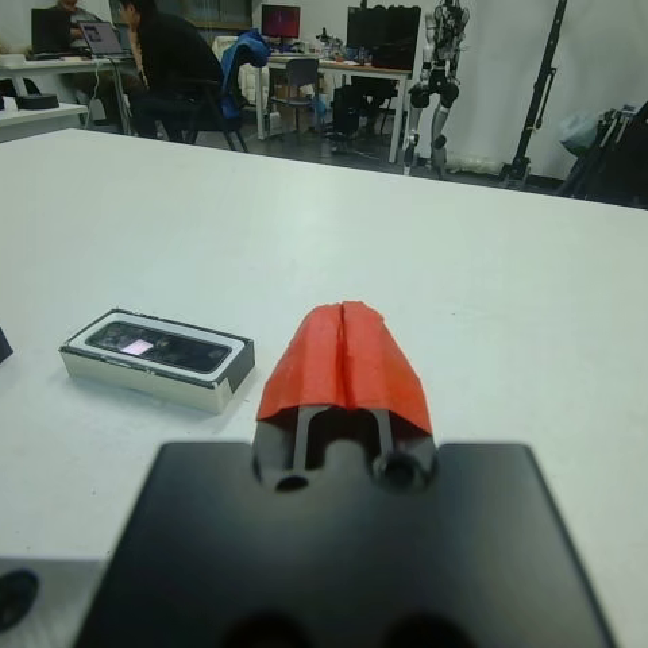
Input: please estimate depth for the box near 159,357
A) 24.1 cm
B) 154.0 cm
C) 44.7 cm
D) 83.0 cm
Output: A
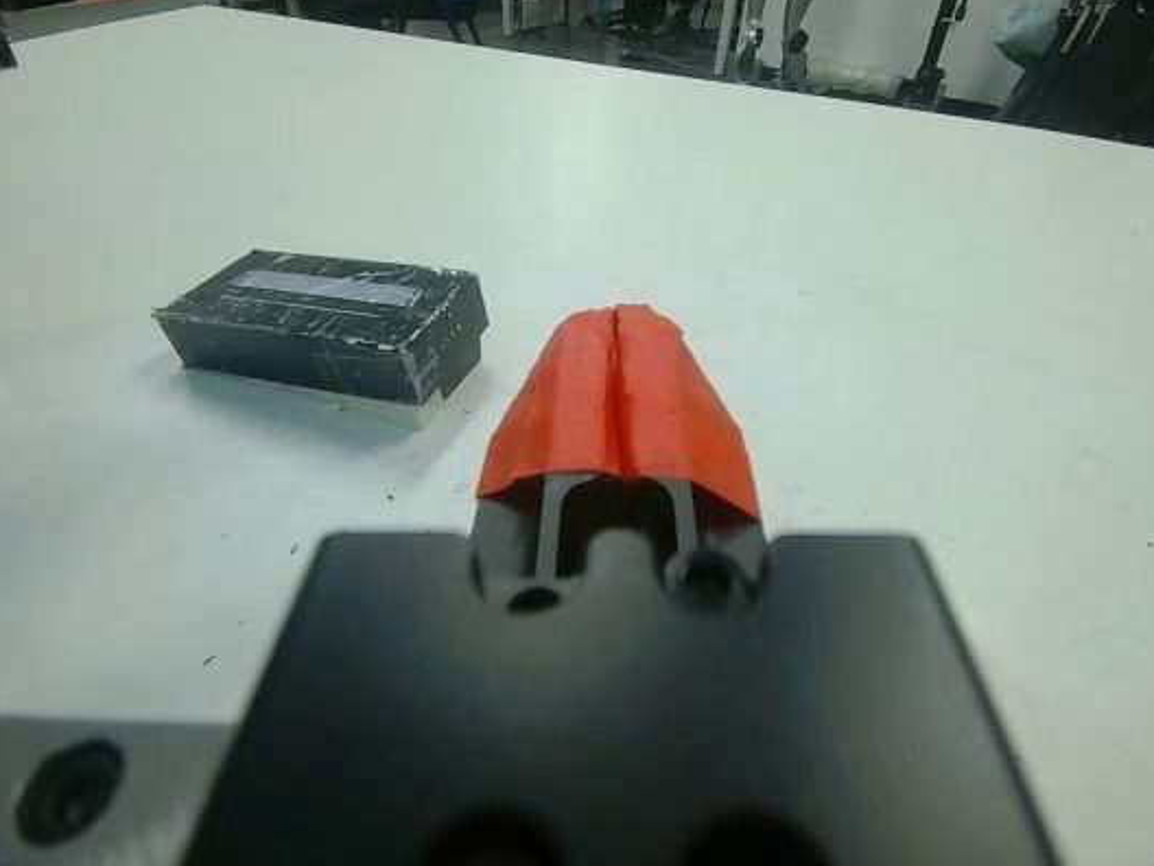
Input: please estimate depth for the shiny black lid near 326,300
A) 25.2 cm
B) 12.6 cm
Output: A
